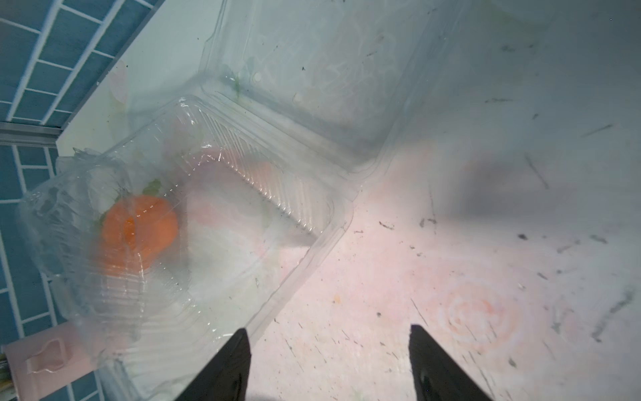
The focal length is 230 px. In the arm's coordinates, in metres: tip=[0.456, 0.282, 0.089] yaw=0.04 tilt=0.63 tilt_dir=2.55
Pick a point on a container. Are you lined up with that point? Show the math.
Container: pixel (245, 170)
Where the gripper would land if lowered straight down: (378, 275)
Offset right in the image: about -0.127 m
Offset up in the image: about 0.069 m
Image right, in the arm's axes = (cos(yaw), sin(yaw)) = (cos(0.04), sin(0.04)) = (0.999, 0.040)
Image up, in the arm's axes = (-sin(yaw), cos(yaw)) = (-0.040, 0.999)
Move = offset right * image right + offset up * image up = -0.127 * (0.999, 0.040) + 0.069 * (-0.040, 0.999) = (-0.130, 0.064) m
Target = tip + move = (0.456, 0.282) + (-0.130, 0.064) = (0.326, 0.346) m
Length of the move = sqrt((-0.130)^2 + 0.064^2) = 0.145 m
Lined up (within 0.02 m)? 0.145 >= 0.02, so no
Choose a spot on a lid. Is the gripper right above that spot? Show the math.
Lid: pixel (328, 67)
Where the gripper would land if lowered straight down: (378, 275)
Offset right in the image: about -0.041 m
Offset up in the image: about 0.136 m
Image right, in the arm's axes = (cos(yaw), sin(yaw)) = (cos(0.04), sin(0.04)) = (0.999, 0.040)
Image up, in the arm's axes = (-sin(yaw), cos(yaw)) = (-0.040, 0.999)
Move = offset right * image right + offset up * image up = -0.041 * (0.999, 0.040) + 0.136 * (-0.040, 0.999) = (-0.046, 0.134) m
Target = tip + move = (0.456, 0.282) + (-0.046, 0.134) = (0.410, 0.416) m
Length of the move = sqrt((-0.046)^2 + 0.134^2) = 0.142 m
Lined up (within 0.02 m)? 0.142 >= 0.02, so no
